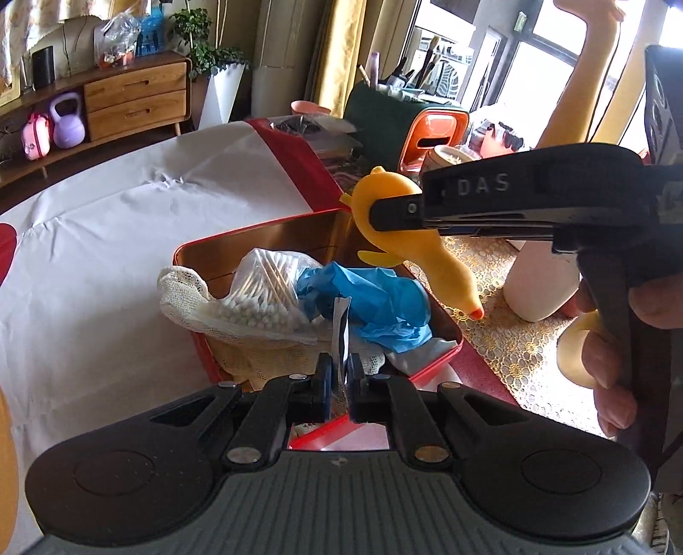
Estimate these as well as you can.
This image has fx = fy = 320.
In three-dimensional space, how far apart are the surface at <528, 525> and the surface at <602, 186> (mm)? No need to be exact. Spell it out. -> seventy-seven millimetres
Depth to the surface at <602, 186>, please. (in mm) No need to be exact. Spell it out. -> fifty-eight millimetres
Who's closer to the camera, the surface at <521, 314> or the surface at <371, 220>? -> the surface at <371, 220>
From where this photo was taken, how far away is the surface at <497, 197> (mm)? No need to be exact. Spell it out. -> eighty-seven millimetres
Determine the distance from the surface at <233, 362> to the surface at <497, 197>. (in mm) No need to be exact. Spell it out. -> one hundred seventy-four millimetres
